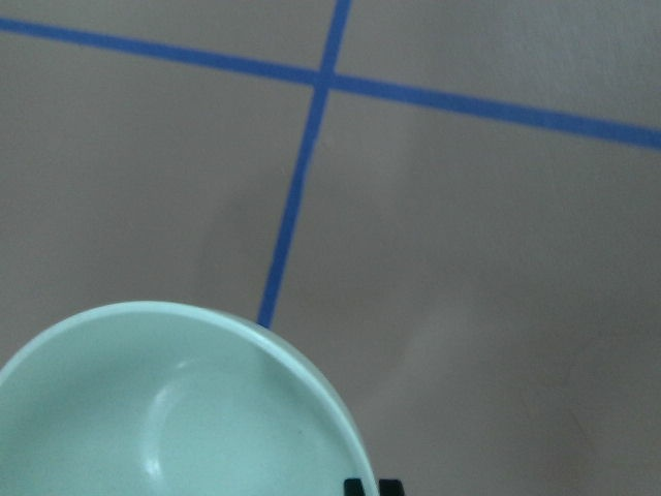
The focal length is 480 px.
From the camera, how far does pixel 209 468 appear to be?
0.196 metres

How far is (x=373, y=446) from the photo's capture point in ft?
0.921

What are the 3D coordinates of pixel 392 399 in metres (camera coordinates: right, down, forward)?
(0.036, 0.090, 0.279)

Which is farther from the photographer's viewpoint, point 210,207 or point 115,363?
point 210,207

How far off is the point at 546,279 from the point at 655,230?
5.8 centimetres

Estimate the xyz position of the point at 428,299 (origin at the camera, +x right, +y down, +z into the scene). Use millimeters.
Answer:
(56, 31, 276)

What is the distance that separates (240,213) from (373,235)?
0.294 ft

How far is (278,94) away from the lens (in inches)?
12.08

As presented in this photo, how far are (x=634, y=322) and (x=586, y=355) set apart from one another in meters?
0.030

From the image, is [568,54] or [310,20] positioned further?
[310,20]

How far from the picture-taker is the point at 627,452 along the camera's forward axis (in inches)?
9.65

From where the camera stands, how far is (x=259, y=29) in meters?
0.312

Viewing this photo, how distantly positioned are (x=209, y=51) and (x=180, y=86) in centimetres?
3.1

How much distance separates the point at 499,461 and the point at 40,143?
381 mm

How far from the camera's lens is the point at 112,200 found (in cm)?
33.9

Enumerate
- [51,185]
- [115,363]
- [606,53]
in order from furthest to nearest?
[51,185] > [606,53] > [115,363]

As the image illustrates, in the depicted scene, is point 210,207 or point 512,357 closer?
point 512,357

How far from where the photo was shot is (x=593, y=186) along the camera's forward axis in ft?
0.835

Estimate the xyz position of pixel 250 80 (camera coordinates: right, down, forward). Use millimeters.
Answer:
(-53, -109, 313)

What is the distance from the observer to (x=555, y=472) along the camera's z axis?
25.4cm

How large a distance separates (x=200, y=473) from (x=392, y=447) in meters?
0.123

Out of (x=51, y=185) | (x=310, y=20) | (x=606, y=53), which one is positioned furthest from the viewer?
(x=51, y=185)

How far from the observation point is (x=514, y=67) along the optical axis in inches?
10.54
